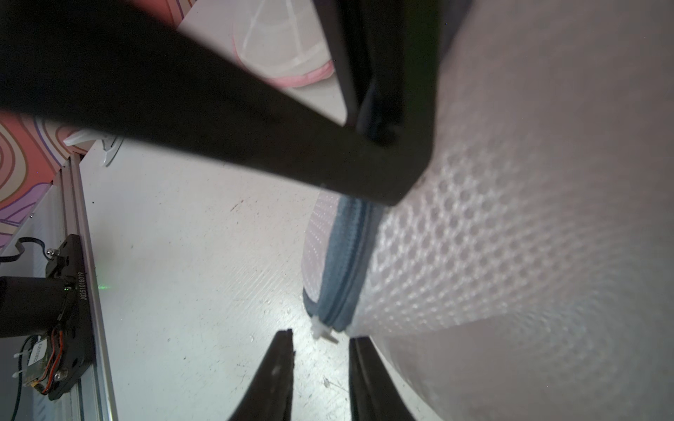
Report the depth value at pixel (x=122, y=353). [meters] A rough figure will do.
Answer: 0.25 m, roughly.
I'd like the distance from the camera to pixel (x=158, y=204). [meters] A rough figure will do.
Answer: Roughly 0.30 m from the viewpoint.
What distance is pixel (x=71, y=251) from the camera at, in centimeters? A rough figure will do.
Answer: Its depth is about 34 cm.
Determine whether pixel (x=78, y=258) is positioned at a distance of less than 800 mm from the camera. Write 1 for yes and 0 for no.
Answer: 1
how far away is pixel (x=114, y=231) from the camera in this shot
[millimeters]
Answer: Approximately 325 mm.
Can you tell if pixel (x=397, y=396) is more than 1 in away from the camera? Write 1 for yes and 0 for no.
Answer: 1
